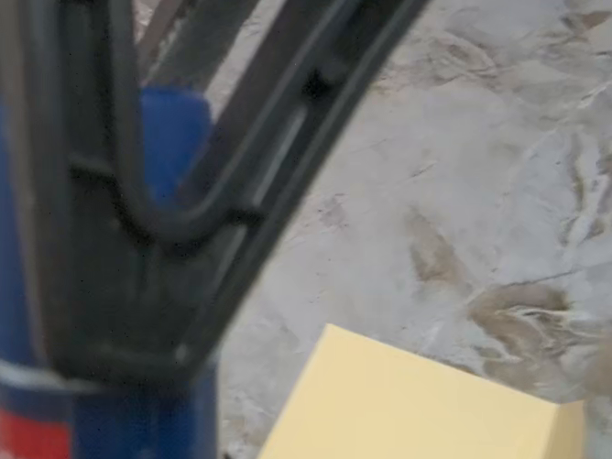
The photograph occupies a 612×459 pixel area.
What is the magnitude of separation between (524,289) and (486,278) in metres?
0.018

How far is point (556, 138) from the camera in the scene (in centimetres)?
43.5

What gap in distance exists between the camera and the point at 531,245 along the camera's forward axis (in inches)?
15.23

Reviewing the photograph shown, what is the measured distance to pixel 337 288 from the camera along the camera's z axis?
1.292 ft

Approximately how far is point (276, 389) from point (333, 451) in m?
0.044

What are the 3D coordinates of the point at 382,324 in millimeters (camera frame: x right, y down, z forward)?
(35, 47, 372)

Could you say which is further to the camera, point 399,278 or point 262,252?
point 399,278

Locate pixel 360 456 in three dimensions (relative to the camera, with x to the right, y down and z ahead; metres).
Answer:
(0.020, 0.099, 0.328)

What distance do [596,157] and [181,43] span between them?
1.228ft

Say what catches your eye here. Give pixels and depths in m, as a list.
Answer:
- blue glue stick (136, 453): 0.059 m

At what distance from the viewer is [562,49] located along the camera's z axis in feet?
1.596

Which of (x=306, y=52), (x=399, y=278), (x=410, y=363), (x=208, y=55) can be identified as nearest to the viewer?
(x=306, y=52)

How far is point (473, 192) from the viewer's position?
0.419 meters

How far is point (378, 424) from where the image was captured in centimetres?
33.7

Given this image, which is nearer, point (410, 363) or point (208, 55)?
point (208, 55)

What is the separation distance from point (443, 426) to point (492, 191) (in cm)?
14.4

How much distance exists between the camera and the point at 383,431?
0.334 meters

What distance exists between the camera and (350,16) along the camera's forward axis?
61 mm
